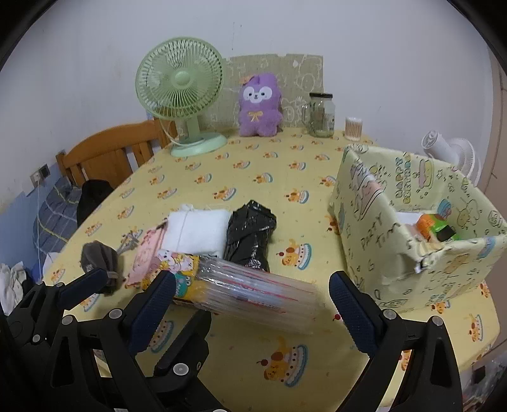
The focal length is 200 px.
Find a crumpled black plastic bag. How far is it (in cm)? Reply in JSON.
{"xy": [250, 236], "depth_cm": 19.3}
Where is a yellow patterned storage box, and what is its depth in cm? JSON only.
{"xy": [380, 228], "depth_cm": 10.8}
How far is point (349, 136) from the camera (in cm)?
52.4
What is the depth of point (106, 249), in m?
0.19
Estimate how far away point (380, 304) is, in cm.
11.1
